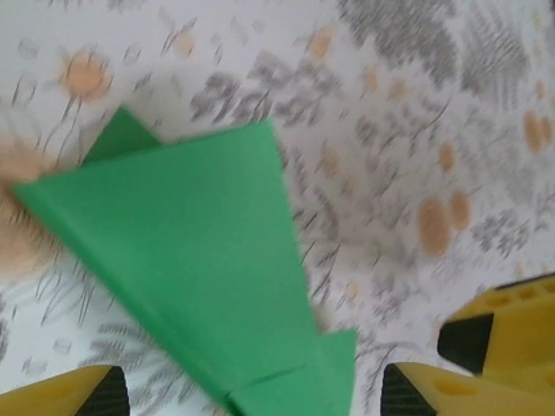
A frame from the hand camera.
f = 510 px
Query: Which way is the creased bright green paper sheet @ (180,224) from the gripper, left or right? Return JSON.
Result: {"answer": "left"}
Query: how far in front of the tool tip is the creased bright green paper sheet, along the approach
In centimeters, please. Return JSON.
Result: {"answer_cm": 9.6}
